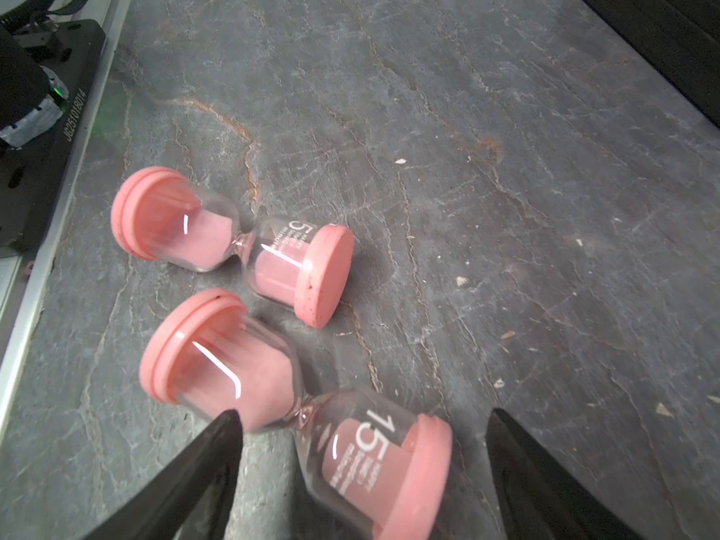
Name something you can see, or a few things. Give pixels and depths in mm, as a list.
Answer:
- grey floor (547, 235): 162 mm

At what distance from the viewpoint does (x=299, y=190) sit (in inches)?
7.13

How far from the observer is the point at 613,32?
23.5 centimetres

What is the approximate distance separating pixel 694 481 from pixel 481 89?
0.733 ft

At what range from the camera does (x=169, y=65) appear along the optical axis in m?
0.235

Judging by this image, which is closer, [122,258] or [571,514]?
[571,514]

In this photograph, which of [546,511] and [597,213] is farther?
[597,213]

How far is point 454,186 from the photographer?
17.8 cm

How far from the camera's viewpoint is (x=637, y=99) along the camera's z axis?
0.666ft

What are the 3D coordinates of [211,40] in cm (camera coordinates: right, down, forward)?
(-12.2, -17.7, 24.8)

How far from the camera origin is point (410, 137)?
195 millimetres

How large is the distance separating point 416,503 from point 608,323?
0.406 feet

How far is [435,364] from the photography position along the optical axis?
0.452 ft

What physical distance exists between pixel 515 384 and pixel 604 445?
1.49 inches

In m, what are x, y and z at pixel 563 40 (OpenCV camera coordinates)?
(0.162, -0.171, 0.233)

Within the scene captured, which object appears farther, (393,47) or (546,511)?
(393,47)

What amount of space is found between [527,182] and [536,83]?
3.56 inches

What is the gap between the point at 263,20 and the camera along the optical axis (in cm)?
25.7
